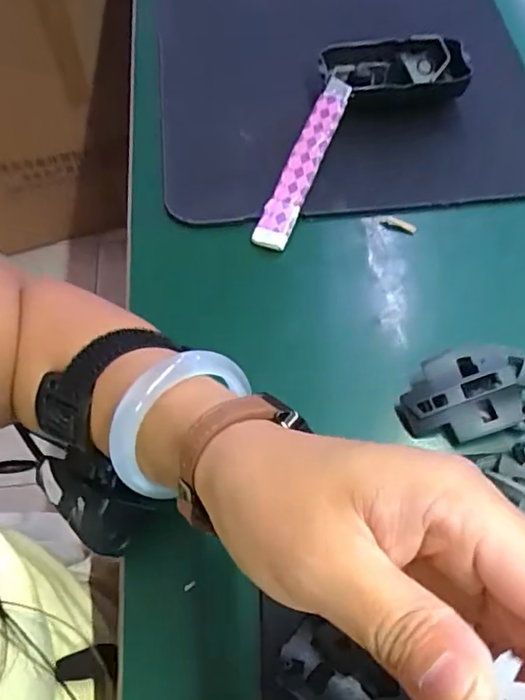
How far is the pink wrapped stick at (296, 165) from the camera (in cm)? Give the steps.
Endpoints: (344, 81), (264, 248)
Actual span ~ 12.6 cm
Span in pixels = sqrt((344 - 264)**2 + (248 - 81)**2) = 185 px
Focal length ~ 570 px
Distance = focal length * actual span / span in pixels = 570 * 12.6 / 185 = 38.8 cm
